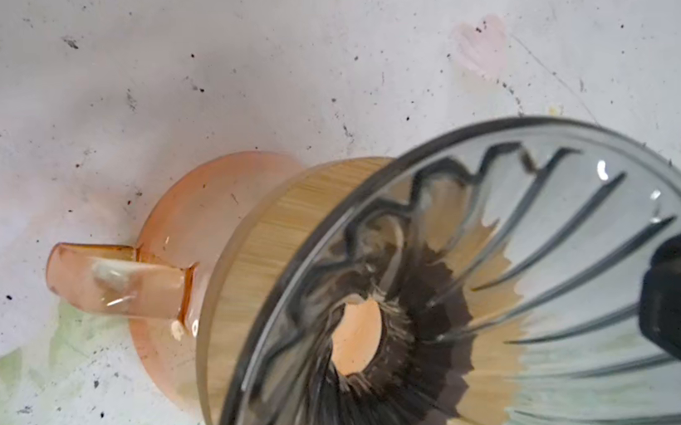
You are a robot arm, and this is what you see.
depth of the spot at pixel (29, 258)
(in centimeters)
20.4 centimeters

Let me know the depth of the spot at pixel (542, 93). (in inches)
12.7 inches

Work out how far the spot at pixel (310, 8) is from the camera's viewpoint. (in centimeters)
25.5 centimeters

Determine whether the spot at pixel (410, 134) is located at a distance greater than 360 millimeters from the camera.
No

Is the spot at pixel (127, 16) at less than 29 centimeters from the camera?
Yes

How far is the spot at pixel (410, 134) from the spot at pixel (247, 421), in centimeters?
21.2 centimeters

